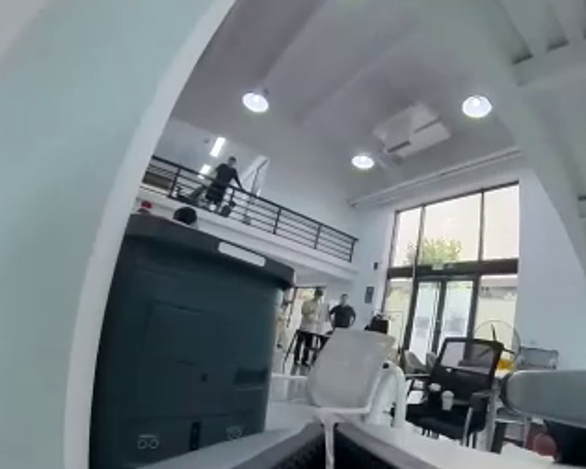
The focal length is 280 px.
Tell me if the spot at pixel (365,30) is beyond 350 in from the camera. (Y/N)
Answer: N
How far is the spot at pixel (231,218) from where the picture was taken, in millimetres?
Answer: I'd say 5860 mm.
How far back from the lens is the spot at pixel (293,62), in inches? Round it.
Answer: Roughly 193 in from the viewpoint.
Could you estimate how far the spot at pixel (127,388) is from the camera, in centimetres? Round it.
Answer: Maybe 47 cm.
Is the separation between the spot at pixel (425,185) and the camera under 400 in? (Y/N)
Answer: Y
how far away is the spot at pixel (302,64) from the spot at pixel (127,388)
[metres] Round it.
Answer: It's about 5.59 m.
